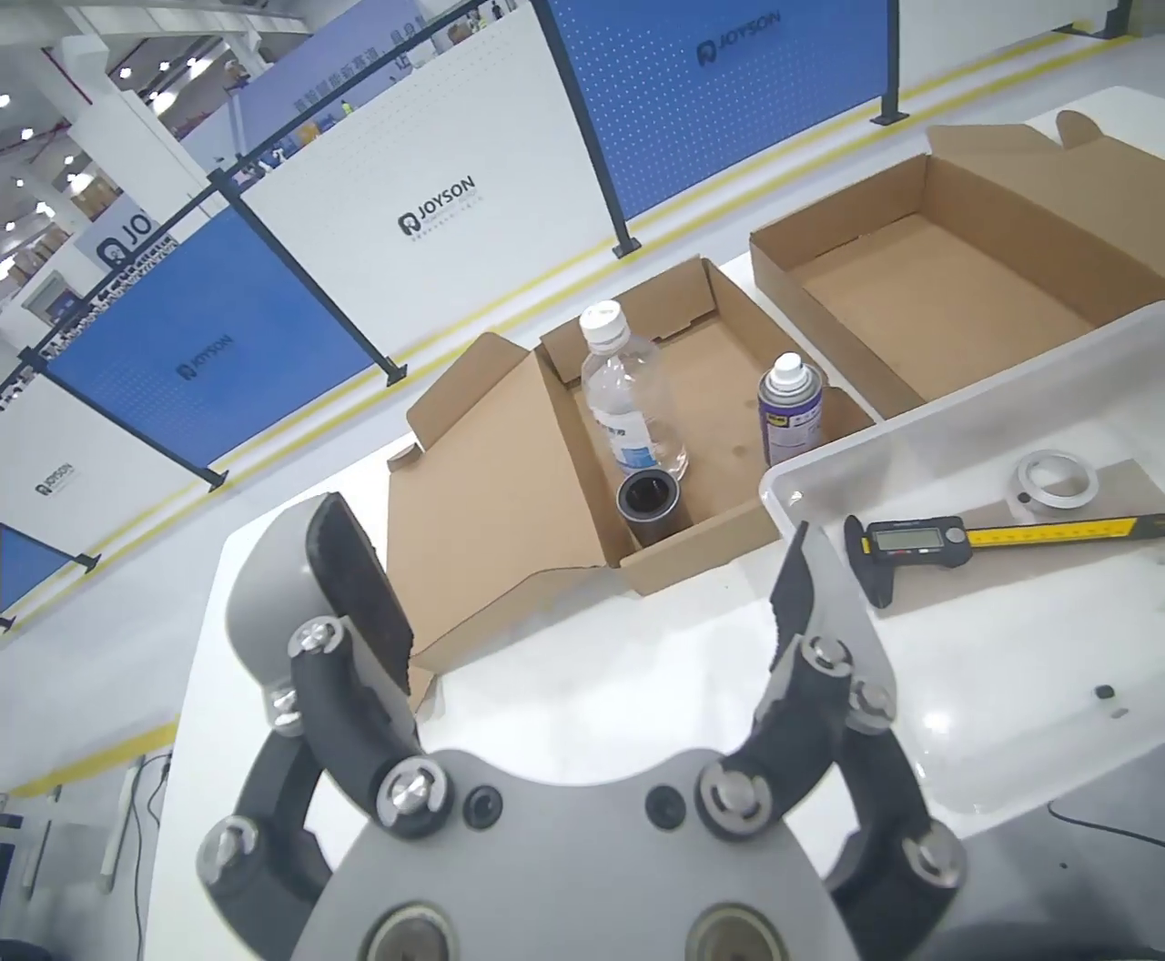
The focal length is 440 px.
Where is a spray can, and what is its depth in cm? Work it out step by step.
Location: (790, 391)
Endpoints: (759, 409), (821, 409)
Apparent span = 821 - 759 = 62 px
Actual span ≈ 4.3 cm
Distance from the camera = focal length × actual span / apparent span = 440 × 4.3 / 62 = 30.5 cm
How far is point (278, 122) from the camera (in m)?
1.826
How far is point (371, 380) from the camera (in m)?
2.618
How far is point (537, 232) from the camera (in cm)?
219.1
